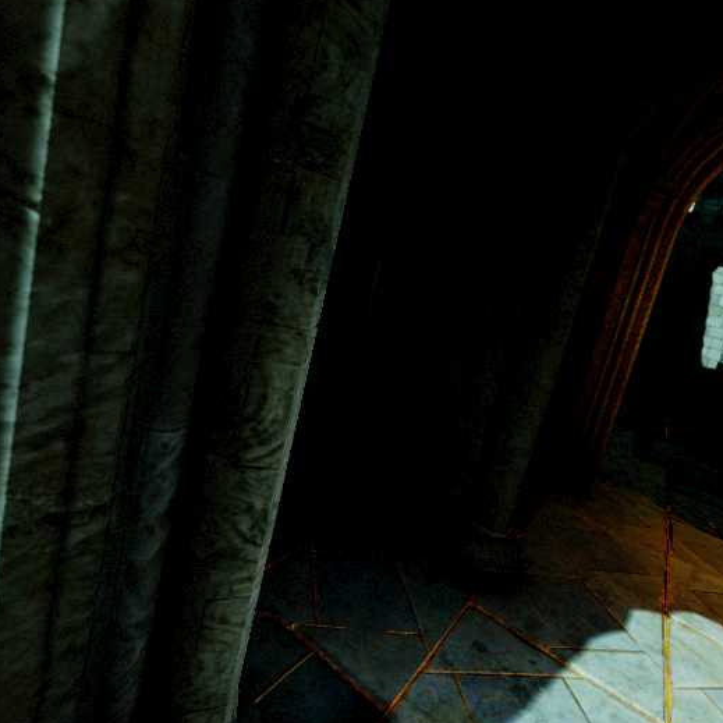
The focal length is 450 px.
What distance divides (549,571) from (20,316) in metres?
3.77

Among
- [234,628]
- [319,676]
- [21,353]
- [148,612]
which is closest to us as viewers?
[21,353]

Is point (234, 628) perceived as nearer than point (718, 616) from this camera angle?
Yes

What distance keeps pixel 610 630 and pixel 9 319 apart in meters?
3.60

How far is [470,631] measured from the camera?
2.66 meters

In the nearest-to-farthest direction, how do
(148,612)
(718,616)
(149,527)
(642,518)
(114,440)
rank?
(114,440) → (149,527) → (148,612) → (718,616) → (642,518)

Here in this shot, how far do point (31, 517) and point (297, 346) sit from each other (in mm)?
556

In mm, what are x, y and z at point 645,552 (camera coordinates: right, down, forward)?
(2575, 1708, 4071)

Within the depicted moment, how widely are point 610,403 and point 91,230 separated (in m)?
5.66

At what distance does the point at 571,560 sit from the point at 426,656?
1.83 metres

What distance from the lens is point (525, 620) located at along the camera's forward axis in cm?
283

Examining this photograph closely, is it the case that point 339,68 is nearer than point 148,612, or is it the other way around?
point 339,68

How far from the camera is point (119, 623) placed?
98cm

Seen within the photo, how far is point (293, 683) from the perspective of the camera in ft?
7.07

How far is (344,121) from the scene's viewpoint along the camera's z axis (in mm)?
902

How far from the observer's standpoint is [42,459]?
0.56 m

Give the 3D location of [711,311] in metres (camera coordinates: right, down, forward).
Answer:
(9.81, -1.45, 12.19)

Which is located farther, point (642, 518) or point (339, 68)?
point (642, 518)

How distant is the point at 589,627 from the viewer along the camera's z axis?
290cm

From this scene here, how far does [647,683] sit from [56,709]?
3053 millimetres

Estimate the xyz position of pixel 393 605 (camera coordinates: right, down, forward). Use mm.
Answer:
(195, 1441, 2741)

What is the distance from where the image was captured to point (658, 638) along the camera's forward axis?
2946 mm

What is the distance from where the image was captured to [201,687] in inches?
45.9
